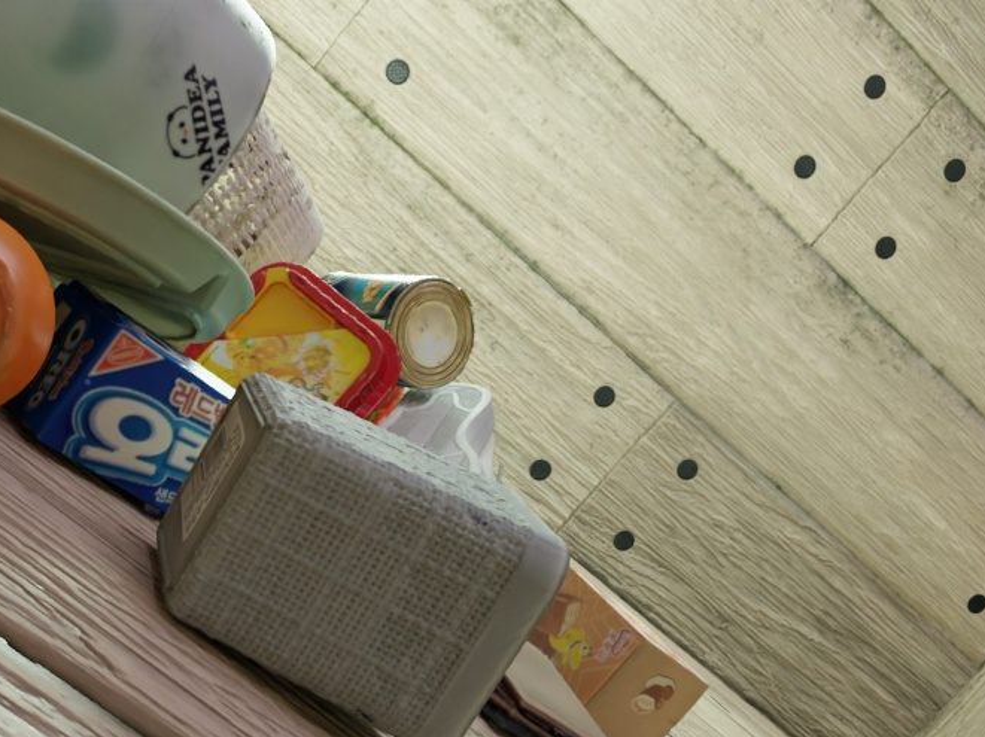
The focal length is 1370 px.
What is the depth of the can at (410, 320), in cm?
93.1
